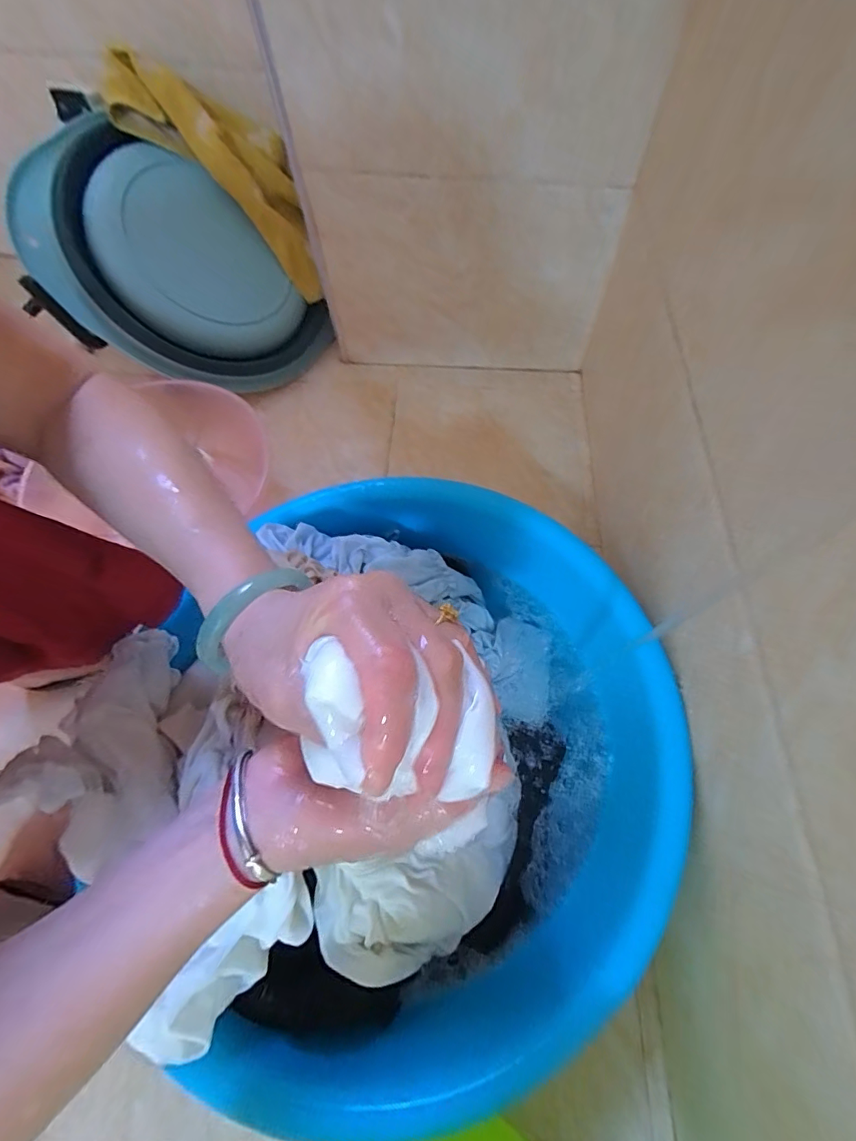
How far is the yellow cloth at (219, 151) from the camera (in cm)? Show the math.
Opposite edges: (100, 73), (319, 279)
Physical span ≈ 42.6 cm
Span in the image = √((319 − 100)² + (279 − 73)²) = 301 px
Focal length ≈ 470 px
Distance = focal length × physical span ÷ span in the image = 470 × 42.6 ÷ 301 = 66.5 cm
